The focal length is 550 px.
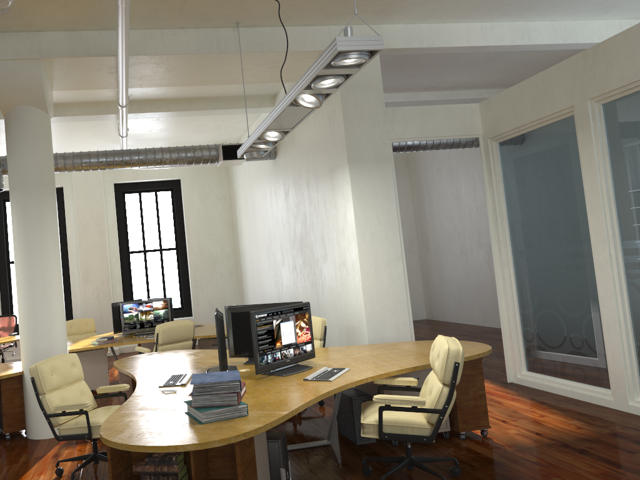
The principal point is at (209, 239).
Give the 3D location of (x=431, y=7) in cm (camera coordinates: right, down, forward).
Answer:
(256, -267, 638)

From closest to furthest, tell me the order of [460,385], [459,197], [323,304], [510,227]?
[460,385] → [510,227] → [323,304] → [459,197]

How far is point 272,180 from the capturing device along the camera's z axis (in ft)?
31.9

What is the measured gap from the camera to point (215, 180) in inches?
525

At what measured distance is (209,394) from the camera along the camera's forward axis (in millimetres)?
3390

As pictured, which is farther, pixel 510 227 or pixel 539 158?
pixel 510 227

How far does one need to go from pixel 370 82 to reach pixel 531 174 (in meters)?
2.07

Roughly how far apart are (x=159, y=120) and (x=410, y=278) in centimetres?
780

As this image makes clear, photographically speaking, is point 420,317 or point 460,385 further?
point 420,317

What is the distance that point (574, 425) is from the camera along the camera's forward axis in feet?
16.0

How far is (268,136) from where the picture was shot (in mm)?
5309

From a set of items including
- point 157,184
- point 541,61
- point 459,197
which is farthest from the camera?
point 157,184

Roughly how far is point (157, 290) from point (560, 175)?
16.2 m

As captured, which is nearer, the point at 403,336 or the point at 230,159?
the point at 403,336

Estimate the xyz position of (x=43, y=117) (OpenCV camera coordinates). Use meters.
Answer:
(-1.91, -1.41, 6.38)

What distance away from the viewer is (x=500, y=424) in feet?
16.8

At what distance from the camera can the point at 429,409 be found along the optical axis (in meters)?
3.71

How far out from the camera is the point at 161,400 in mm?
4030

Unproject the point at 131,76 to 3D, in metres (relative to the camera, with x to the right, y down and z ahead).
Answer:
(-0.96, -2.02, 6.85)

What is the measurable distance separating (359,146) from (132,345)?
793 centimetres

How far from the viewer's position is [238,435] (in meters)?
3.03

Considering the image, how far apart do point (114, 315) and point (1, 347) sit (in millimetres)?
2898

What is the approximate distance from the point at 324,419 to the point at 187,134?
6.84m
